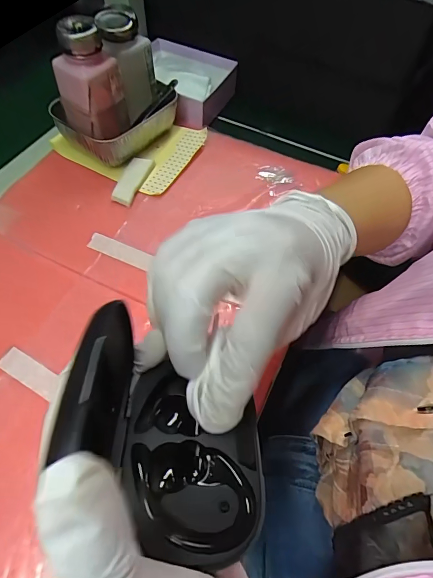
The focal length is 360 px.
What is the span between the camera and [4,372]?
29.0 cm

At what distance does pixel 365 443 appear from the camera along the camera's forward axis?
0.631 ft

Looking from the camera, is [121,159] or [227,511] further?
[121,159]

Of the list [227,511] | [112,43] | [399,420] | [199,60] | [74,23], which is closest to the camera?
[227,511]

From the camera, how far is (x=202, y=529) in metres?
0.129

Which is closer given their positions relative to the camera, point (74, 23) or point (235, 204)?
point (74, 23)

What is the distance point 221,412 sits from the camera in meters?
0.150

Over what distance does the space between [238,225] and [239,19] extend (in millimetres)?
399

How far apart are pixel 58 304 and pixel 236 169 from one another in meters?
0.253

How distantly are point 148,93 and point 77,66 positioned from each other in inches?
4.05

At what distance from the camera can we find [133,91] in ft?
1.387

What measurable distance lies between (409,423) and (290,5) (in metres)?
0.394

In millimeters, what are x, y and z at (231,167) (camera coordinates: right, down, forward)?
(17, -146, 429)

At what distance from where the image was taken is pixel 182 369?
0.528 ft

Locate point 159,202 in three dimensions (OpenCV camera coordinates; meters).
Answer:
(-0.062, -0.095, 0.389)

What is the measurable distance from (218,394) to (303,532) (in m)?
0.220

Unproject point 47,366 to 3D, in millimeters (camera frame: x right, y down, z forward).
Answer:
(-140, 64, 295)

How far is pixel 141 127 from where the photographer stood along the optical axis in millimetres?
388

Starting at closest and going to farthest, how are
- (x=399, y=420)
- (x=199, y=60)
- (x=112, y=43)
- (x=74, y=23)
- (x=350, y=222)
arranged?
(x=399, y=420), (x=350, y=222), (x=74, y=23), (x=112, y=43), (x=199, y=60)

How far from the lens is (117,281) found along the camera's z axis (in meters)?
0.343

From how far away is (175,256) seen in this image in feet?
0.537

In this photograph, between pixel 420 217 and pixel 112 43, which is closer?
pixel 420 217

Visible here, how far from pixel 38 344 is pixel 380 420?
0.265 metres
